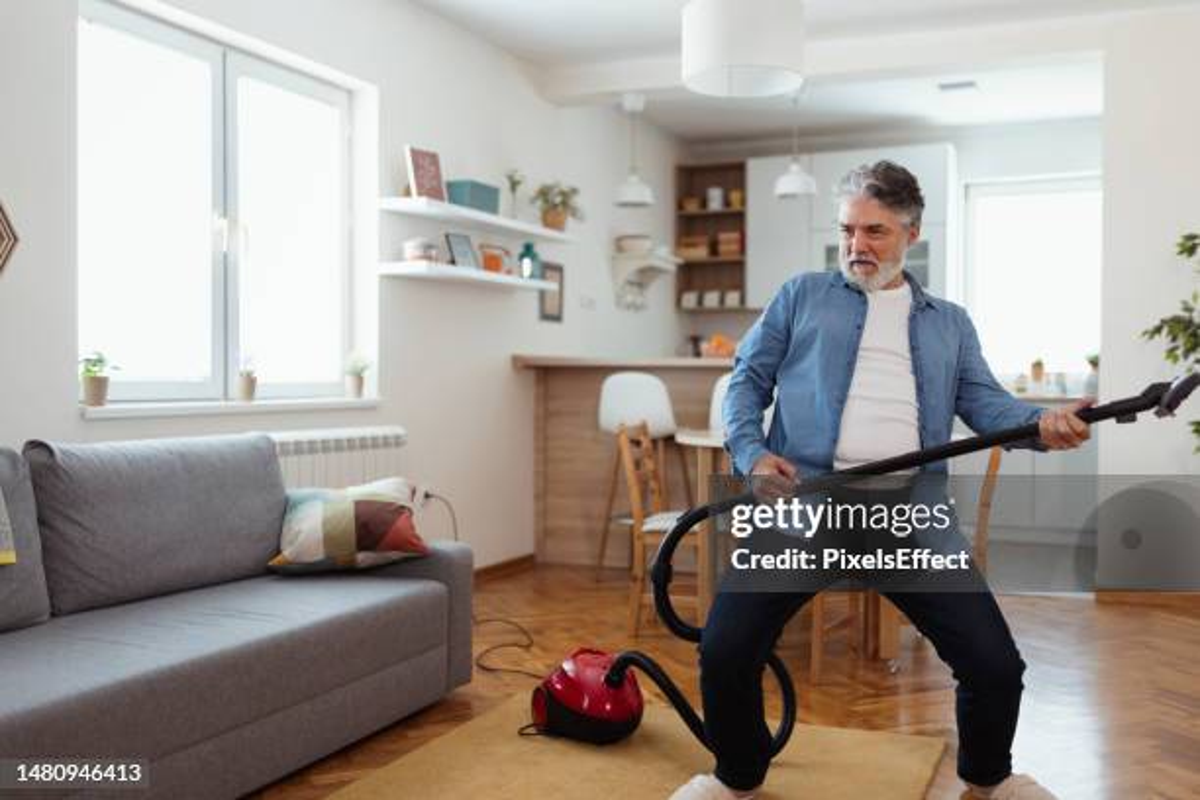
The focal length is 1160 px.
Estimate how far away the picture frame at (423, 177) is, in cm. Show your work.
Opposite edges: (423, 148), (427, 200)
True span: about 22.8 cm
Span in the image = sqrt((427 - 423)^2 + (200 - 148)^2) = 52 px
Distance = focal length * true span / span in the image = 1160 * 22.8 / 52 = 508.6 cm
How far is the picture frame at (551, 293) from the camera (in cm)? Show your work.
Opposite edges: (552, 261), (550, 322)
True span: about 33.9 cm
Span in the image = sqrt((552 - 550)^2 + (322 - 261)^2) = 61 px
Distance = focal length * true span / span in the image = 1160 * 33.9 / 61 = 644.7 cm
